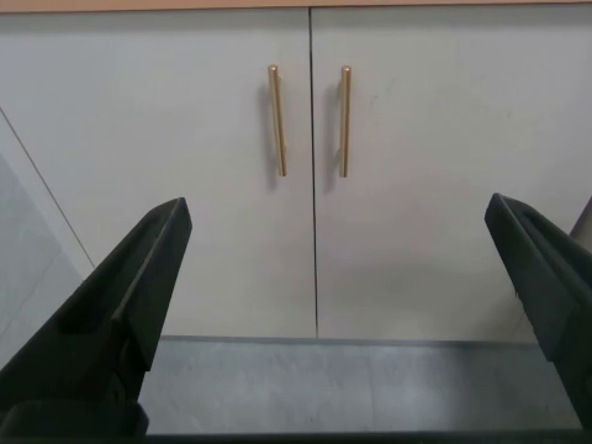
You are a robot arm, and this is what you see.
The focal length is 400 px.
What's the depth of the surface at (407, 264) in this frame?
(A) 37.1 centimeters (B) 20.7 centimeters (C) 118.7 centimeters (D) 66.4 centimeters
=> D
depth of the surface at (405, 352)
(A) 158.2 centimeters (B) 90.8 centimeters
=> B
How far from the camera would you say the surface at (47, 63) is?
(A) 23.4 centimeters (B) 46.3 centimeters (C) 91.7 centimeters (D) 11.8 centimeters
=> B
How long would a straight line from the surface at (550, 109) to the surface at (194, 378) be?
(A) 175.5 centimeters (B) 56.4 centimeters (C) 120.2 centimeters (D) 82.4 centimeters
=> D
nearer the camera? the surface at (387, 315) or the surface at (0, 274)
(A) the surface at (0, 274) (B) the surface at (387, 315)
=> A
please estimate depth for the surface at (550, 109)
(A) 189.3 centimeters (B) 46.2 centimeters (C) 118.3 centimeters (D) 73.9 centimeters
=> B
